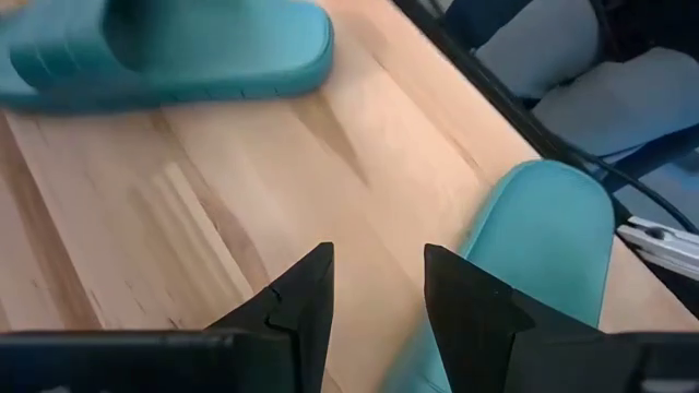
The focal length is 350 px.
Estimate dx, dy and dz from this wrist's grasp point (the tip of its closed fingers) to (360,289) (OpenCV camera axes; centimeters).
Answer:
(-0.4, 4.1, 12.7)

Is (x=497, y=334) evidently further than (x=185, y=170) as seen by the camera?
No

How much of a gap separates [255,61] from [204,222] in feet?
0.40

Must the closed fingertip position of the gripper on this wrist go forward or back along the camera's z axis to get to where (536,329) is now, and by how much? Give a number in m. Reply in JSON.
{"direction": "back", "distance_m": 0.050}

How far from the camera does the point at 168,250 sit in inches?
9.35

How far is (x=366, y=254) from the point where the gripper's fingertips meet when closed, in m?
0.14

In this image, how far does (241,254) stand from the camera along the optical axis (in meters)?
0.24

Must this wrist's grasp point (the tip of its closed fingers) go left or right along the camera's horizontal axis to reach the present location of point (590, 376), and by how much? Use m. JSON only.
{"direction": "right", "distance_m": 0.020}

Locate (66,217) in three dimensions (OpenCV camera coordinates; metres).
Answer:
(-0.197, 0.013, 0.241)

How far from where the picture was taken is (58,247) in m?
0.23

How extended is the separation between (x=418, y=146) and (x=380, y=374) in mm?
163

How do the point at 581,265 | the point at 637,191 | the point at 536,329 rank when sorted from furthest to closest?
the point at 637,191 > the point at 581,265 > the point at 536,329

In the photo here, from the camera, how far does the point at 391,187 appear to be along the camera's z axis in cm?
26.1

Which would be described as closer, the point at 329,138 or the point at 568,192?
the point at 568,192

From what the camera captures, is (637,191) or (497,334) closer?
(497,334)

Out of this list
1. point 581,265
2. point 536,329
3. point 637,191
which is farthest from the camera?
point 637,191

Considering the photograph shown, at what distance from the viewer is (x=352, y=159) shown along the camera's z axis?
0.873 feet

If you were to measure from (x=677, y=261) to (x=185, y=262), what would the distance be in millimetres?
320

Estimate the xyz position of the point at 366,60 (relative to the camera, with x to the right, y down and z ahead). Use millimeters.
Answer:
(12, -116, 294)

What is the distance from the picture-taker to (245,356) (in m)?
0.04

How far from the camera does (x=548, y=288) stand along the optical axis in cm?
21.3

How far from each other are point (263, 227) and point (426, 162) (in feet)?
0.42

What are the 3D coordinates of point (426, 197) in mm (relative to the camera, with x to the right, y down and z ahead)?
(55, -2, 260)

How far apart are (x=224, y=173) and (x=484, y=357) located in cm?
22.7

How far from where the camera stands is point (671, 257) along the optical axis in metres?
0.23

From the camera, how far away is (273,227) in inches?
9.71

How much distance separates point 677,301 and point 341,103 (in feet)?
0.89
